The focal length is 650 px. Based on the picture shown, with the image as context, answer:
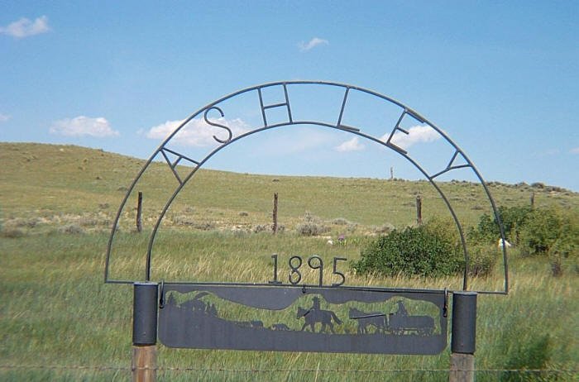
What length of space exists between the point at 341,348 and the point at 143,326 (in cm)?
138

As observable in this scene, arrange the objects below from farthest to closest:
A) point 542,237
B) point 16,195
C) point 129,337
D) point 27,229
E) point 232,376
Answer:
point 16,195 → point 27,229 → point 542,237 → point 129,337 → point 232,376

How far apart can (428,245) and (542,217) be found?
521 centimetres

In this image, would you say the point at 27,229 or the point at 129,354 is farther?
the point at 27,229

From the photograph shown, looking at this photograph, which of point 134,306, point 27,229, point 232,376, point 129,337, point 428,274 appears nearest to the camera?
point 134,306

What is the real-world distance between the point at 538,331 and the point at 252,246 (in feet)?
31.9

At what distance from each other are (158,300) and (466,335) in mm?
2161

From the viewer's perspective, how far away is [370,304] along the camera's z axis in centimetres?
755

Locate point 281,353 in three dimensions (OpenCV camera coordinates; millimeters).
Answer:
(-82, 1703, 6809)

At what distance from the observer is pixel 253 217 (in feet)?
125

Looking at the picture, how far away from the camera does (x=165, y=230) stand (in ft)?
75.6

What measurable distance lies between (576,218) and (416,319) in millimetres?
11732

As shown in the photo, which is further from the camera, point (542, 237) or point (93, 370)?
point (542, 237)

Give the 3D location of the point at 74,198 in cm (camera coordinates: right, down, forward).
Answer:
(-1453, 47, 4384)

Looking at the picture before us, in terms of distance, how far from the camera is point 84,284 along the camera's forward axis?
9312 mm

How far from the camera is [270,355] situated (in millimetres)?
6785

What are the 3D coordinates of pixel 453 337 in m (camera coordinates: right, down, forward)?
(1.16, 1.04, 4.58)

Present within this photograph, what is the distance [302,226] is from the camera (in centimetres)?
2291

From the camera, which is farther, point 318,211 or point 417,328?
point 318,211

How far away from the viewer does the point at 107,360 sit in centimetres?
641

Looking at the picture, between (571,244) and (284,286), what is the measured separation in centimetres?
1158

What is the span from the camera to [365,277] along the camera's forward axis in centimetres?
1141

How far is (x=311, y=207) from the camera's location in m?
46.9
